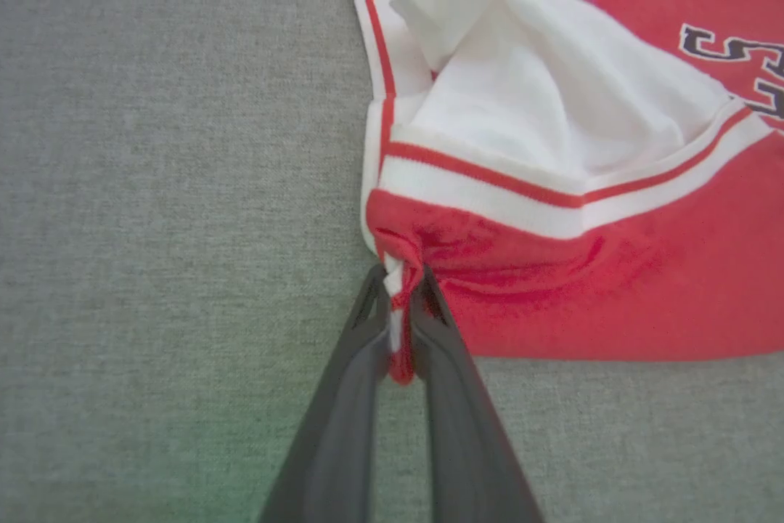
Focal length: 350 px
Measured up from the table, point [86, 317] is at 0.0 cm.
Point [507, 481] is 5.2 cm above the table.
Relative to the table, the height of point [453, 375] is 3.8 cm.
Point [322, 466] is 4.7 cm above the table.
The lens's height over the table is 10.8 cm.
